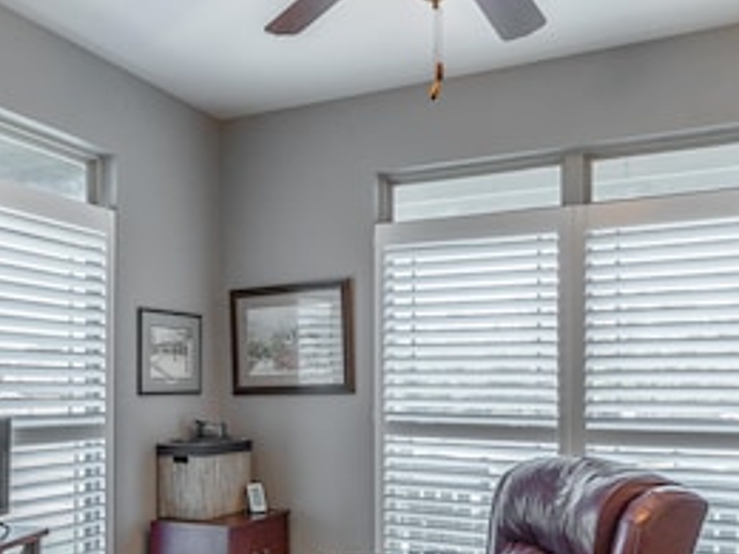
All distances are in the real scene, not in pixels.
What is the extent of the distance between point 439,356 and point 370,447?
58cm

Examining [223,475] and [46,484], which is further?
[223,475]

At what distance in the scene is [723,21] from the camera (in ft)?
12.4

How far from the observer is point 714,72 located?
3830mm

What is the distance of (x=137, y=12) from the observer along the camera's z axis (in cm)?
343

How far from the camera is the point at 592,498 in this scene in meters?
2.77

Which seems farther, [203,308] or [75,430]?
[203,308]

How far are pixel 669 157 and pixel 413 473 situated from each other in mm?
1843

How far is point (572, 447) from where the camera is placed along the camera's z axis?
382 cm

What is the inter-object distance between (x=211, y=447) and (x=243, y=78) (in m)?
1.82

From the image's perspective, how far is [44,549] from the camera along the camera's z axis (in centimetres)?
326

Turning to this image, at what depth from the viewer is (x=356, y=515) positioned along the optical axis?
4.17 metres

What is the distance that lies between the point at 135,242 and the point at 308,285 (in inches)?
36.7

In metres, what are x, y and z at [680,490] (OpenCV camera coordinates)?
(0.93, 0.66, 2.61)

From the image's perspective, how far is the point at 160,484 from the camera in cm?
396

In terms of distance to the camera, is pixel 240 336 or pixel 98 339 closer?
pixel 98 339

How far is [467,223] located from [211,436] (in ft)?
5.51

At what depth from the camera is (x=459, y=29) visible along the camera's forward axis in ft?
12.3

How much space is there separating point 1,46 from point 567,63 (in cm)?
247

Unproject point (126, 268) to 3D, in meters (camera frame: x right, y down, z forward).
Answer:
(-1.18, -0.04, 3.92)

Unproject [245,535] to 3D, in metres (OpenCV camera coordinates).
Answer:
(-0.59, 1.23, 3.80)
